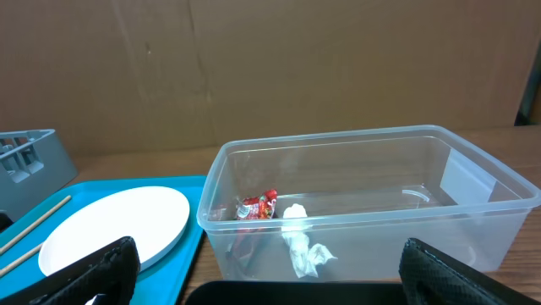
**Question:** How much up or down, in end-effector terms, separates the jaws' aim from the tissue (centimetres)?
**Answer:** 14.3 down

**Question:** Which way must you shift to be aligned with the tissue: left or right?
**Answer:** right

**Question:** The plate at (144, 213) is on the left or the right of the end effector?
**Answer:** left

